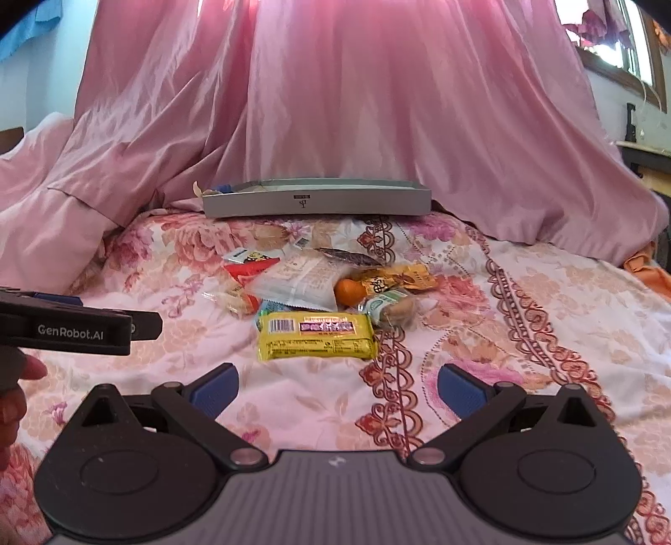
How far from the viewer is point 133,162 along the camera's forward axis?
1.587 ft

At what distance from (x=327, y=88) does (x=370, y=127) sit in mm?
125

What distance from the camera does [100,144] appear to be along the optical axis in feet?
1.83

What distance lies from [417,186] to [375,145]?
13.9cm

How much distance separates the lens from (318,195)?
0.41 m

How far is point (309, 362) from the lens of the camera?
25.6 cm

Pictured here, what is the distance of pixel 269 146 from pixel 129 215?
0.32 metres

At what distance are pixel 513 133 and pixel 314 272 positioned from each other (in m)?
0.51

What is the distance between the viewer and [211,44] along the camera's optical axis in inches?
21.69

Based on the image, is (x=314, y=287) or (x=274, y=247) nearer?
(x=314, y=287)

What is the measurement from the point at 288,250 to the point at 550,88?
0.60 metres

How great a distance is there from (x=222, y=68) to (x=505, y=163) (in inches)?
25.99

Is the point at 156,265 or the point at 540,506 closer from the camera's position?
the point at 540,506

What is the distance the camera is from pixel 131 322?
0.14 meters

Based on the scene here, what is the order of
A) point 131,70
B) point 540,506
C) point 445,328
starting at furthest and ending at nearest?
1. point 131,70
2. point 445,328
3. point 540,506

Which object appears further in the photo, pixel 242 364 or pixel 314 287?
pixel 314 287

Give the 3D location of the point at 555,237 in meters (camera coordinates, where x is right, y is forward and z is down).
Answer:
(0.425, 0.494, -0.106)

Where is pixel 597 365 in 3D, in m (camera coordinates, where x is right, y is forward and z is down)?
(0.248, 0.213, 0.071)

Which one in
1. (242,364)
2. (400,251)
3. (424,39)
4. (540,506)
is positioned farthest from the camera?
(424,39)

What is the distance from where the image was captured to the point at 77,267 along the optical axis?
0.37 meters

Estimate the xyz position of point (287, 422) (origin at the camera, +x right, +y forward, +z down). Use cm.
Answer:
(-3.7, 21.3, 9.7)

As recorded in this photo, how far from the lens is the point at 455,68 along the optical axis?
509 millimetres

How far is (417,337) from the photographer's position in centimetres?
30.2
